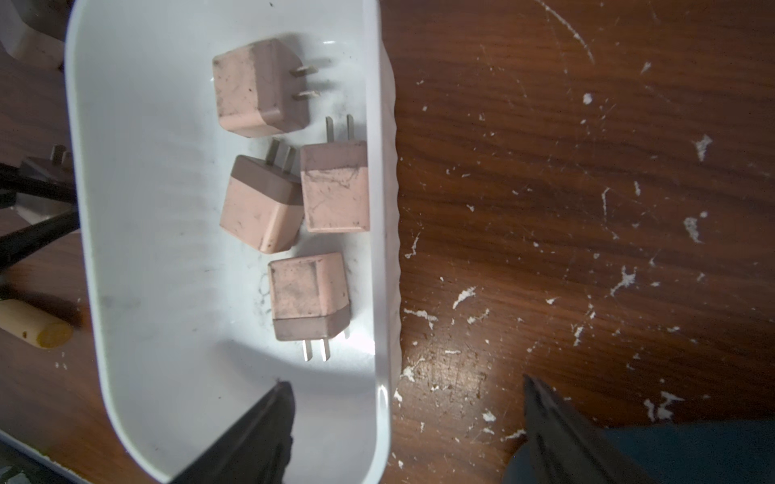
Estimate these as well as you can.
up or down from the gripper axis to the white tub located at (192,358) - down
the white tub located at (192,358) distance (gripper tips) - 166 mm
